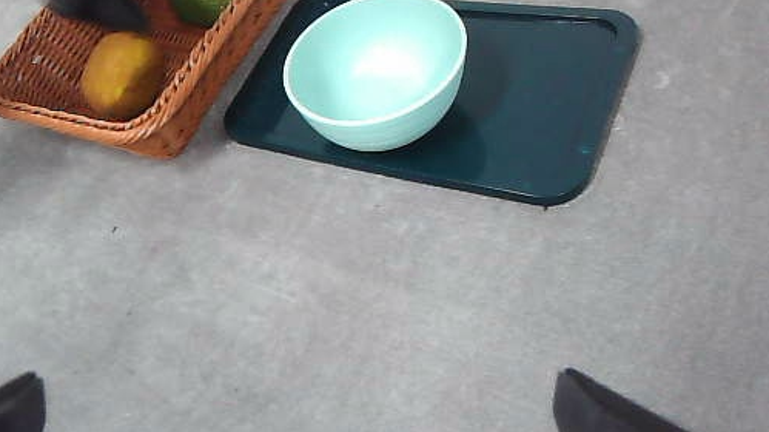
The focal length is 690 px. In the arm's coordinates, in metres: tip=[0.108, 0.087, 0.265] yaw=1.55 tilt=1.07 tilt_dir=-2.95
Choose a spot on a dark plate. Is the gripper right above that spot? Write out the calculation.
Dark plate: pixel (549, 90)
Spot straight below the gripper: below the image
Gap right in the image ≈ 0.086 m
Gap up in the image ≈ 0.305 m
Image right, in the arm's axes = (cos(yaw), sin(yaw)) = (cos(1.55), sin(1.55)) = (0.021, 1.000)
Image up, in the arm's axes = (-sin(yaw), cos(yaw)) = (-1.000, 0.021)
Move = gap right × image right + gap up × image up = 0.086 × (0.021, 1.000) + 0.305 × (-1.000, 0.021) = (-0.303, 0.092) m
Goal = tip + move = (0.108, 0.087) + (-0.303, 0.092) = (-0.195, 0.179) m
Length of the move = √((-0.303)² + 0.092²) = 0.317 m
Lined up (within 0.02 m)? 0.317 ≥ 0.02, so no
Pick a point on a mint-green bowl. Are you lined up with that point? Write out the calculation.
Mint-green bowl: pixel (378, 67)
Spot straight below the gripper: below the image
Gap right in the image ≈ -0.022 m
Gap up in the image ≈ 0.349 m
Image right, in the arm's axes = (cos(yaw), sin(yaw)) = (cos(1.55), sin(1.55)) = (0.021, 1.000)
Image up, in the arm's axes = (-sin(yaw), cos(yaw)) = (-1.000, 0.021)
Move = gap right × image right + gap up × image up = -0.022 × (0.021, 1.000) + 0.349 × (-1.000, 0.021) = (-0.349, -0.015) m
Goal = tip + move = (0.108, 0.087) + (-0.349, -0.015) = (-0.241, 0.072) m
Length of the move = √((-0.349)² + (-0.015)²) = 0.349 m
Lined up (within 0.02 m)? 0.349 ≥ 0.02, so no
